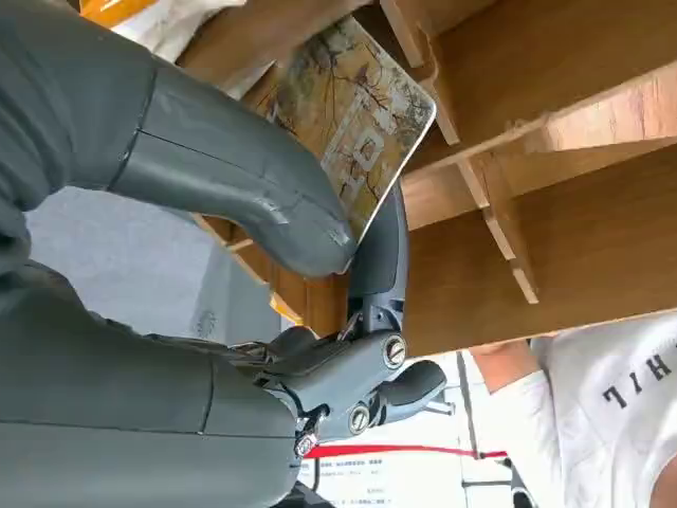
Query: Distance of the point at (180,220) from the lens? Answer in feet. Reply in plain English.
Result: From where the picture was taken, the point at (180,220) is about 6.0ft away.
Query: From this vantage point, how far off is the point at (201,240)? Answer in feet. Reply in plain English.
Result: Judging by eye, the point at (201,240) is 6.5ft from the camera.
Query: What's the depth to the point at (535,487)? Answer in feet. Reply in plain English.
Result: The range from the camera to the point at (535,487) is 2.3ft.
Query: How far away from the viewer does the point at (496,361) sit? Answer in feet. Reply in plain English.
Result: Along the camera's viewing axis, the point at (496,361) is 2.4ft out.
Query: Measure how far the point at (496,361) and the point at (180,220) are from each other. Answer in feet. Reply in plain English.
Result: A string stretched from the point at (496,361) to the point at (180,220) would measure 4.7ft.
